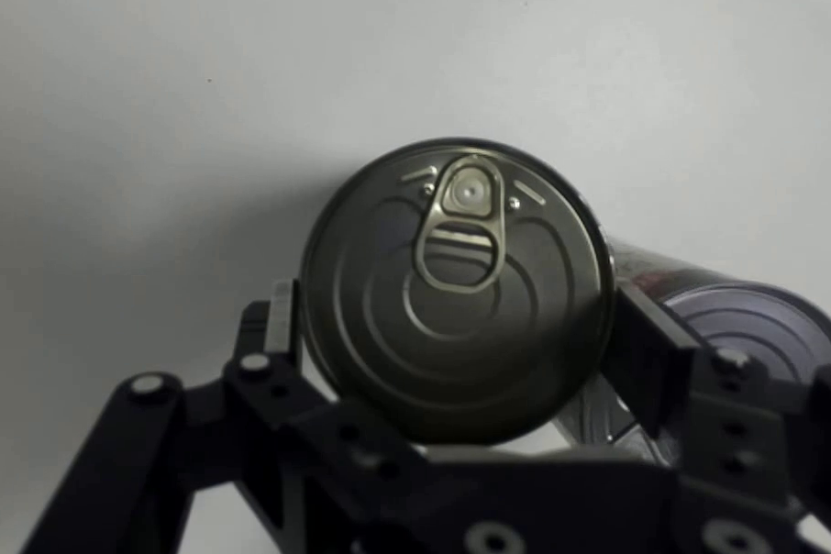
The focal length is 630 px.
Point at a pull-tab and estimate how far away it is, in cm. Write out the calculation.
Position in the image: (465, 216)
Opposite edges: (459, 159), (459, 293)
Apparent size = 293 - 159 = 134 px
True size ≈ 3.1 cm
Depth = focal length × true size / apparent size = 630 × 3.1 / 134 = 14.6 cm
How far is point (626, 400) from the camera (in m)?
0.145
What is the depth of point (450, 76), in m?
0.257
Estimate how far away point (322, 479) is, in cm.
8.7
